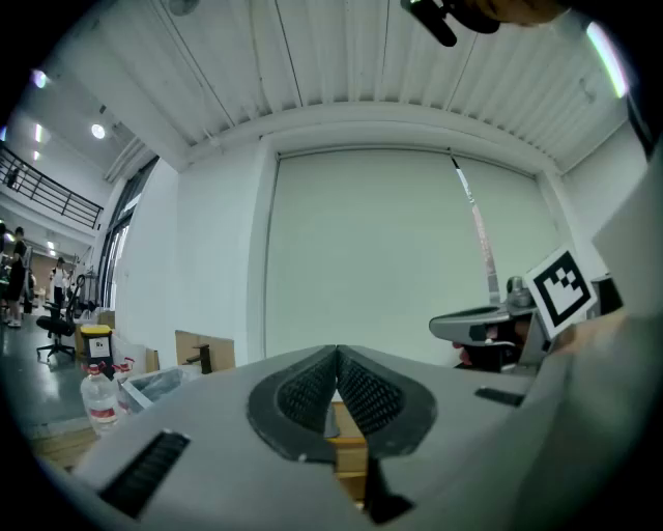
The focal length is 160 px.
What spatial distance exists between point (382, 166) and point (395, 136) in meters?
0.359

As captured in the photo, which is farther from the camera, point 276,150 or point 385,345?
point 276,150

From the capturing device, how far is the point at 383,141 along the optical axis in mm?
1214

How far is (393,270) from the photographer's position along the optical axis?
993 mm

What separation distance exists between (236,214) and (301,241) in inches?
20.89

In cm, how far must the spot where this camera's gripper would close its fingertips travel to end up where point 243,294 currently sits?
90.6

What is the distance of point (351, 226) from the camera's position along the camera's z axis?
1.088 metres

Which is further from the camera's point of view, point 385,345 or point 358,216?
point 358,216

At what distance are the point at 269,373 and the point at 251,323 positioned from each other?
0.943m

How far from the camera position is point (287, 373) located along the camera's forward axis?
0.218 feet

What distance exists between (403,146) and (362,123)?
0.449 m

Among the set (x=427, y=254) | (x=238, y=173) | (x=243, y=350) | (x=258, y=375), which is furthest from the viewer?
(x=238, y=173)

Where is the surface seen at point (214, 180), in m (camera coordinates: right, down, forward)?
(-1.095, -0.800, 1.138)

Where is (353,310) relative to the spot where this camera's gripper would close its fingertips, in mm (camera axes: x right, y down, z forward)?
(123, 221, 838)

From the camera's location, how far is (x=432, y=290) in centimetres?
94.2

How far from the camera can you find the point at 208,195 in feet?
3.598

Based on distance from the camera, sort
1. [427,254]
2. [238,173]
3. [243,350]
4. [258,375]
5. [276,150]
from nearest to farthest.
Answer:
1. [258,375]
2. [243,350]
3. [427,254]
4. [238,173]
5. [276,150]

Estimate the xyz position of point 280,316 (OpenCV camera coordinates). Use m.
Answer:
(-0.343, 0.327, 0.964)

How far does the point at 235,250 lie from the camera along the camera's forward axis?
92.6 cm

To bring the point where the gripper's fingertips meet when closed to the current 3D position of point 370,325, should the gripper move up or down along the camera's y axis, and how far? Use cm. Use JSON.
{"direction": "down", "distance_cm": 30.9}

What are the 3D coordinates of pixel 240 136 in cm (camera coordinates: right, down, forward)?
(-91.9, -130.7, 115.1)

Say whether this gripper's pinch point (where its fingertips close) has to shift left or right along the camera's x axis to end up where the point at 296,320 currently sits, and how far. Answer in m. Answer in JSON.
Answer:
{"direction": "left", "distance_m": 0.238}

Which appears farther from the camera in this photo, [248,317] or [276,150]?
[276,150]

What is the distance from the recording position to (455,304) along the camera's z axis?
908 mm

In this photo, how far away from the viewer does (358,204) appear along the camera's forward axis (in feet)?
3.704

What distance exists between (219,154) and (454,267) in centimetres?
245.3

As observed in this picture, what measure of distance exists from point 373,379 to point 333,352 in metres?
0.036
